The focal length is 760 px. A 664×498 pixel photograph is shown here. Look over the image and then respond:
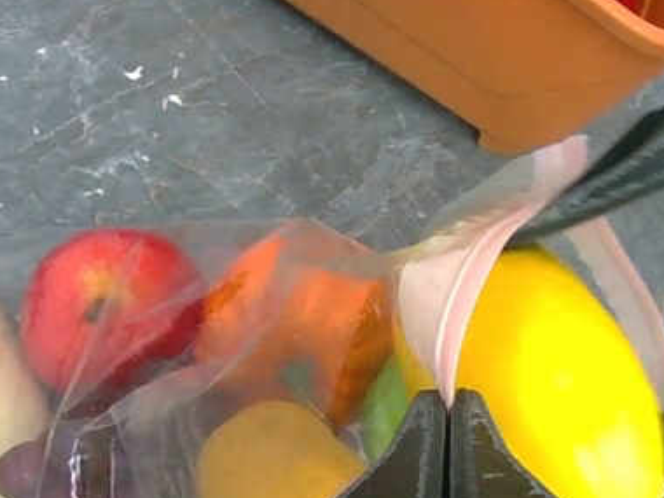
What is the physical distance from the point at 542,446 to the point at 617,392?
2.3 cm

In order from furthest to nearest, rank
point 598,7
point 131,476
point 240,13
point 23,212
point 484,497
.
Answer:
point 240,13, point 23,212, point 598,7, point 131,476, point 484,497

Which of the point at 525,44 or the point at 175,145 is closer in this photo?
the point at 525,44

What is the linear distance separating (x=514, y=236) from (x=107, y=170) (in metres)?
0.301

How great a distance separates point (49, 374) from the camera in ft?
1.132

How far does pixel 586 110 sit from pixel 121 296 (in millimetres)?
286

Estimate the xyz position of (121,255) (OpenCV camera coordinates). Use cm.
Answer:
(-9.3, 0.4, 36.4)

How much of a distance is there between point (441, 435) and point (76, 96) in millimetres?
370

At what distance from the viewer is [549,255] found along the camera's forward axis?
0.594 ft

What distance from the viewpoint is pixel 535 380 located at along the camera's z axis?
0.493 feet

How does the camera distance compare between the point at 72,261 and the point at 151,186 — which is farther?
the point at 151,186

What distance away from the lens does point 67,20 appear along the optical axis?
454 millimetres

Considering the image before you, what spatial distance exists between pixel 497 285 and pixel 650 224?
1.427 ft

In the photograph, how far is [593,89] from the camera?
1.382 ft

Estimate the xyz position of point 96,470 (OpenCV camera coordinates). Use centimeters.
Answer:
(-9.9, 9.5, 33.5)

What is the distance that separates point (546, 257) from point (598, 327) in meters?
0.023

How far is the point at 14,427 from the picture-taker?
1.104 ft

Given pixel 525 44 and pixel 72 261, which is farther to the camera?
pixel 525 44

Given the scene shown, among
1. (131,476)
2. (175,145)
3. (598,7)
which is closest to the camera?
(131,476)

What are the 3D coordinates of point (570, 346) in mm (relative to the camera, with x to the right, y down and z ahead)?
(51, 21, 156)

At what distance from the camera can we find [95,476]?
334mm

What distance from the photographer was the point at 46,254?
40.2 cm

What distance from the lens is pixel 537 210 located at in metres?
0.175
